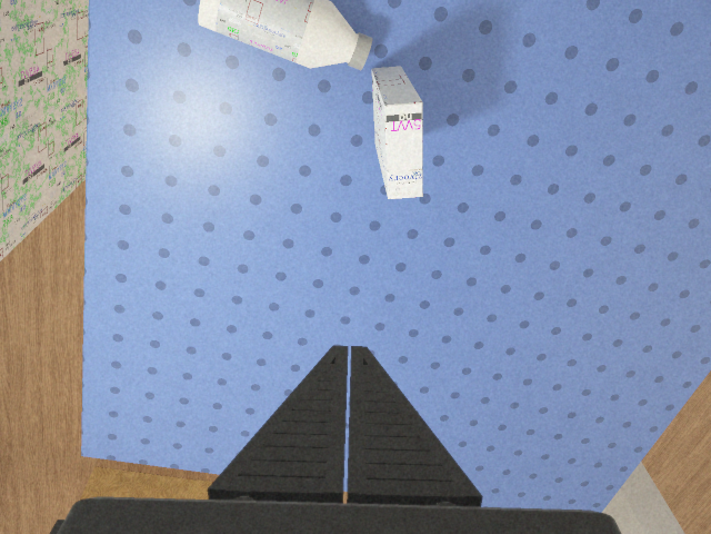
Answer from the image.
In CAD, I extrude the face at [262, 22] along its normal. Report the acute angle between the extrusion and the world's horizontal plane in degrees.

82°

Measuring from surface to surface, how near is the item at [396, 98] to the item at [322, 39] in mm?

13 mm

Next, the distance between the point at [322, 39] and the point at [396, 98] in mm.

94 mm

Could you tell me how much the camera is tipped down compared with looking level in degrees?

59°

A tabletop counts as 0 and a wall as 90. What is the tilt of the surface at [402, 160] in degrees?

0°

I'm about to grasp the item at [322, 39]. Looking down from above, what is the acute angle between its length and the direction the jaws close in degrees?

19°

